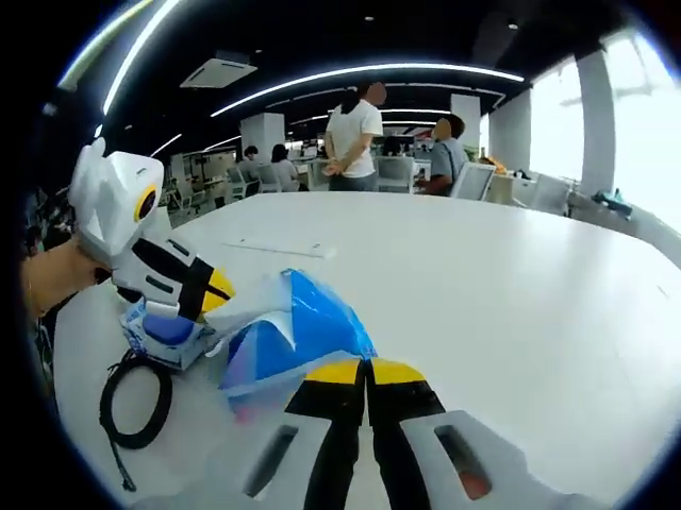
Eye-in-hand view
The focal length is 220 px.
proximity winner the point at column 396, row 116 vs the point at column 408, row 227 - The point at column 408, row 227
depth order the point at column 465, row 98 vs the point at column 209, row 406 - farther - The point at column 465, row 98
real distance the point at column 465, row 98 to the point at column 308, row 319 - 212.8 in
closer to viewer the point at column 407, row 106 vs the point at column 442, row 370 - The point at column 442, row 370
